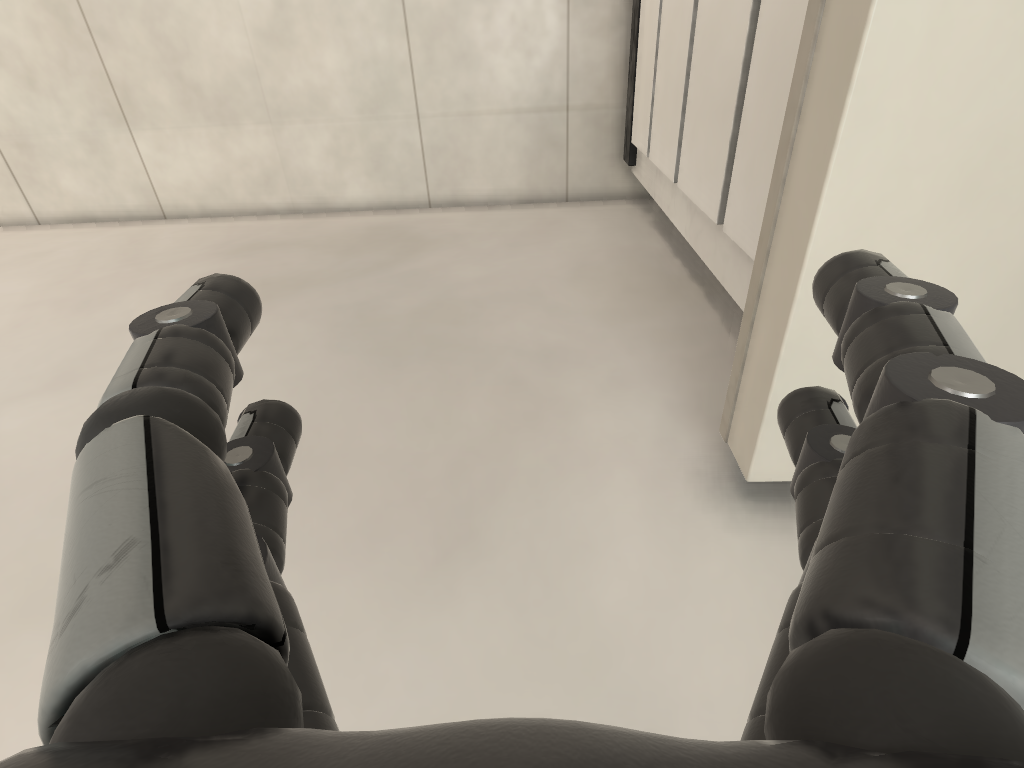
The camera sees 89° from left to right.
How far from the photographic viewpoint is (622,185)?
1111 millimetres

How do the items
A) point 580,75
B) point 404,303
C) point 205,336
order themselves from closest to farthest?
point 205,336 < point 404,303 < point 580,75

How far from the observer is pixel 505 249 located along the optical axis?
88.8 centimetres

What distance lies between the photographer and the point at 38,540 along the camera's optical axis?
38.7cm

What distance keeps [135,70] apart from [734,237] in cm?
118.2

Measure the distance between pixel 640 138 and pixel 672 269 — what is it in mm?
297

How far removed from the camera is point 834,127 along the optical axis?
0.243 metres

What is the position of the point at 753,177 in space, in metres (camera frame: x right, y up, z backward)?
(0.207, 0.177, -0.449)

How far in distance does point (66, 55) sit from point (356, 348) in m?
0.985

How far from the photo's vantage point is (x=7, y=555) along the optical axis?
37.6 cm

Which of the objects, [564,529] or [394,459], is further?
[394,459]

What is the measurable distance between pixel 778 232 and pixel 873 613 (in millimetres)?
304

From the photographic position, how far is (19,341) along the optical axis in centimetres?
67.7

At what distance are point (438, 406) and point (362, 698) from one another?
0.270 metres

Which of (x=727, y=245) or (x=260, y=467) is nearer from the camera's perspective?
(x=260, y=467)

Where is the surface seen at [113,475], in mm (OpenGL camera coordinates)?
(-47, -11, -62)

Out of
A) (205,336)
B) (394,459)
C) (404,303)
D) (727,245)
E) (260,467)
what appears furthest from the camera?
(404,303)

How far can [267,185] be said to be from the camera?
1.133m

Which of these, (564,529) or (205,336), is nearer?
(205,336)

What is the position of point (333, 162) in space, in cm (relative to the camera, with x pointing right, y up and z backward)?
(-37.7, 46.7, -110.4)

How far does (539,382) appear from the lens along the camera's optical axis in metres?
0.533

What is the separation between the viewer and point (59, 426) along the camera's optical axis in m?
0.510

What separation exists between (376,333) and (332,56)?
27.10 inches
